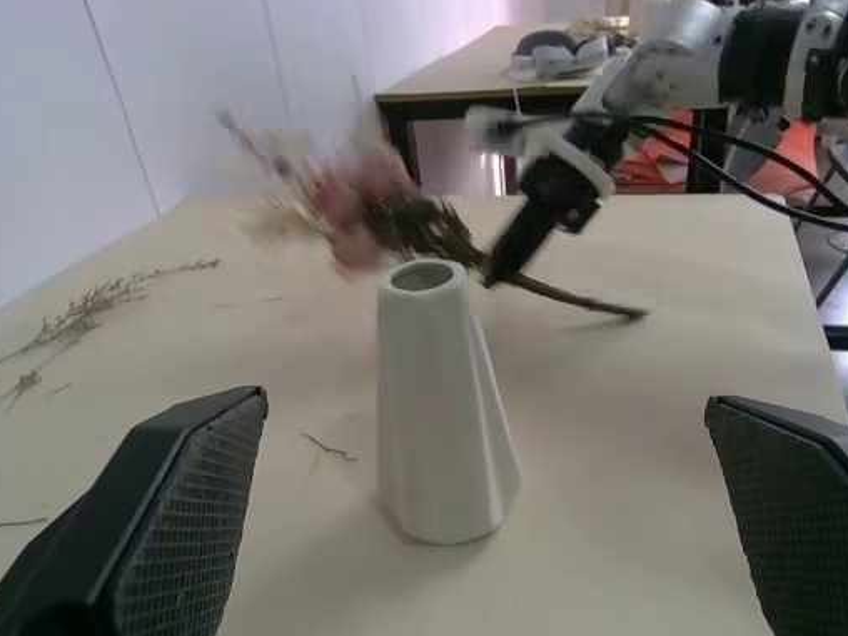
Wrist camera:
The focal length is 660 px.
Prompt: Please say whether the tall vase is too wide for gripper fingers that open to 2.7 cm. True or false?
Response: true

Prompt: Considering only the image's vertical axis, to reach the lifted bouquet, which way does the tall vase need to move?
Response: up

